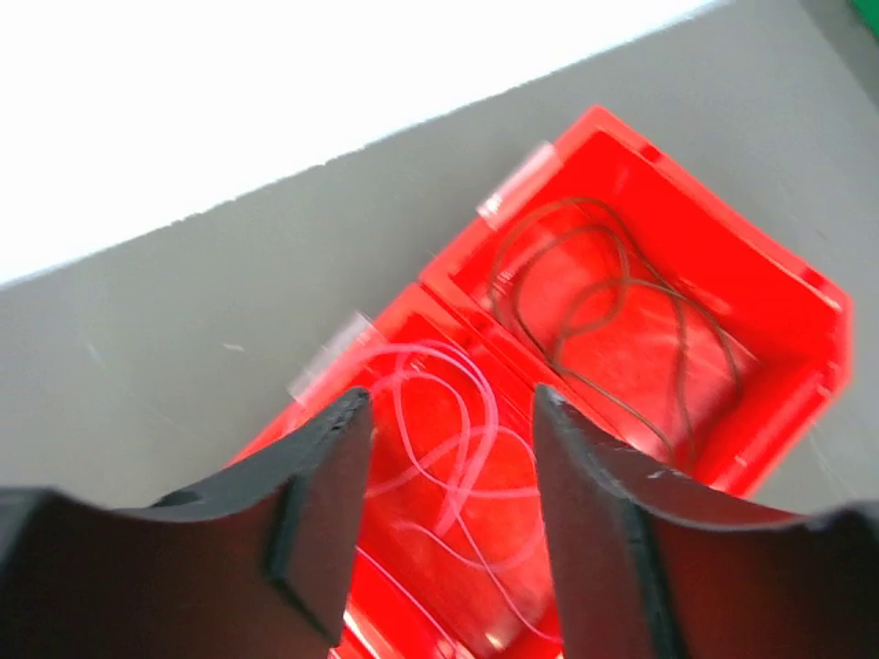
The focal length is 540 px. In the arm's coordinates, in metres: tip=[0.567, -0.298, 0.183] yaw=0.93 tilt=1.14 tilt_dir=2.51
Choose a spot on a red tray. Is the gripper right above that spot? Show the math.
Red tray: pixel (783, 315)
Going straight down, the gripper lands at: (463, 437)
Gap right in the image ≈ 0.159 m
Gap up in the image ≈ 0.055 m
Image right, in the arm's axes = (cos(yaw), sin(yaw)) = (cos(0.93), sin(0.93)) = (0.598, 0.802)
Image up, in the arm's axes = (-sin(yaw), cos(yaw)) = (-0.802, 0.598)
Move = gap right × image right + gap up × image up = 0.159 × (0.598, 0.802) + 0.055 × (-0.802, 0.598) = (0.051, 0.160) m
Target = tip + move = (0.567, -0.298) + (0.051, 0.160) = (0.618, -0.138) m
Length of the move = √(0.051² + 0.160²) = 0.168 m
Lined up (within 0.02 m)? 0.168 ≥ 0.02, so no
